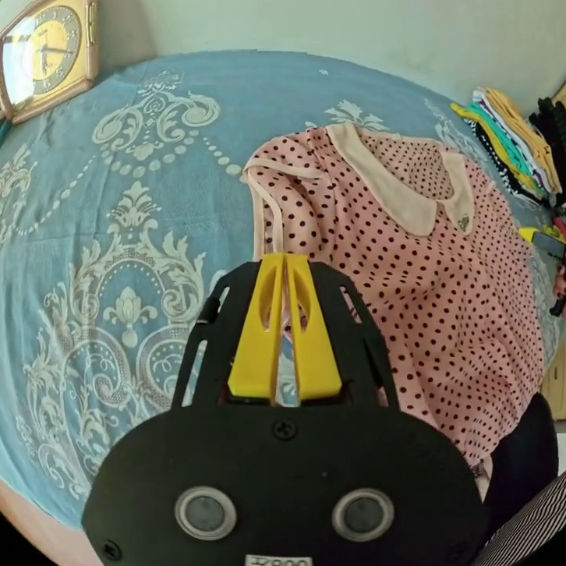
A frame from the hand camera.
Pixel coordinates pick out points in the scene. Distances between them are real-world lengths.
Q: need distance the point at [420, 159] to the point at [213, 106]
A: Straight line: 0.440 metres.
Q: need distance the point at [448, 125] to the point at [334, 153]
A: Straight line: 0.565 metres.
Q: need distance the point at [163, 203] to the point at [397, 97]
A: Straight line: 0.703 metres.
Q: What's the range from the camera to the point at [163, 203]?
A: I'd say 0.259 metres.
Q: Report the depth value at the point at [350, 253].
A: 0.273 metres from the camera.
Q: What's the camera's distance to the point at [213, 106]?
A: Estimated at 0.322 metres.
